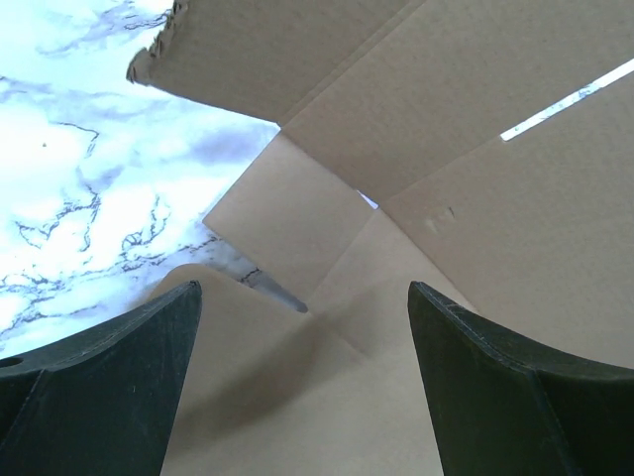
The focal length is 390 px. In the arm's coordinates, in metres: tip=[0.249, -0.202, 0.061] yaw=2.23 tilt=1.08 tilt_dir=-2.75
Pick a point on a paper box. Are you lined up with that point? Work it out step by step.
Paper box: at (392, 96)
Going straight down, the gripper lands at: (271, 292)
Gap right in the picture ≈ 0.020 m
Gap up in the picture ≈ 0.069 m
Picture right, in the arm's axes = (cos(yaw), sin(yaw)) = (cos(2.23), sin(2.23)) = (-0.612, 0.790)
Picture up, in the arm's axes = (-sin(yaw), cos(yaw)) = (-0.790, -0.612)
Move = gap right × picture right + gap up × picture up = 0.020 × (-0.612, 0.790) + 0.069 × (-0.790, -0.612) = (-0.067, -0.026) m
Goal = tip + move = (0.249, -0.202) + (-0.067, -0.026) = (0.182, -0.228) m
Distance to move = √((-0.067)² + (-0.026)²) = 0.072 m
Lined up (within 0.02 m)? 0.072 ≥ 0.02, so no
